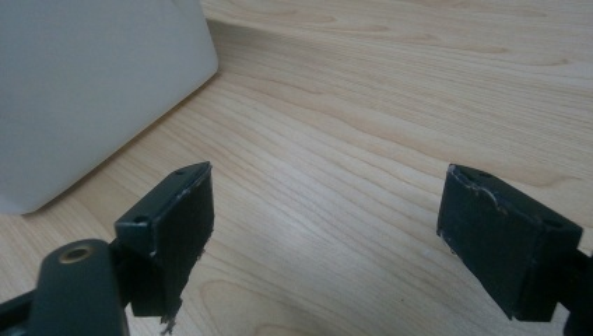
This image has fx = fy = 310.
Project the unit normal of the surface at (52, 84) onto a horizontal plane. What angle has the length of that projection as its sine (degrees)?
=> 87 deg
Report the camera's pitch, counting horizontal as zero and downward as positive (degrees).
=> 49 deg
